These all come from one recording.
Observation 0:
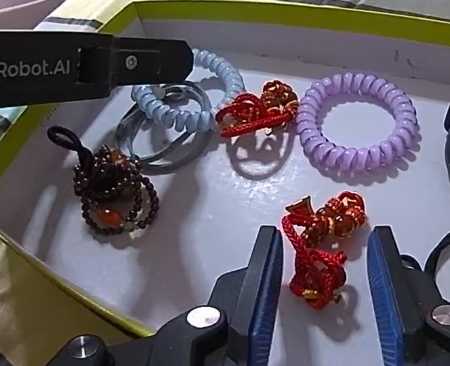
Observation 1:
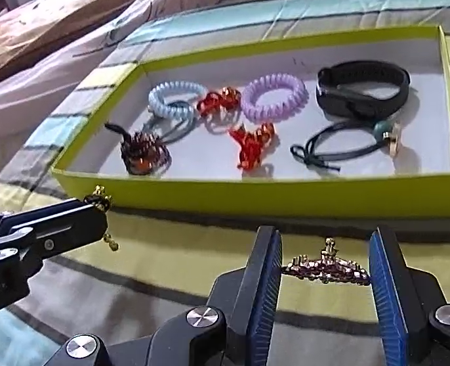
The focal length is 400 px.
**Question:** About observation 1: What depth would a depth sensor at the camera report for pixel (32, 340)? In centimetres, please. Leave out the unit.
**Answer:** 23.2

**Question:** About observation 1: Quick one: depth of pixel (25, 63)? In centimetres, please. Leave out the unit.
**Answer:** 82.8

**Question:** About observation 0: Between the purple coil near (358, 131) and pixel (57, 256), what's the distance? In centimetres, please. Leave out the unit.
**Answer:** 14.4

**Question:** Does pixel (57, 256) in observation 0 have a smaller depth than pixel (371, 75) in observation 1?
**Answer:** Yes

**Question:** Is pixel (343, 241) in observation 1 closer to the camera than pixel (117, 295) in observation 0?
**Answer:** No

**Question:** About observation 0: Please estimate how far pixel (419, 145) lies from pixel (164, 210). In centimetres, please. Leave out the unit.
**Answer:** 10.9

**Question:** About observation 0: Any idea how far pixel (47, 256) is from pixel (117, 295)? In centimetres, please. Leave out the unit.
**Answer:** 4.5

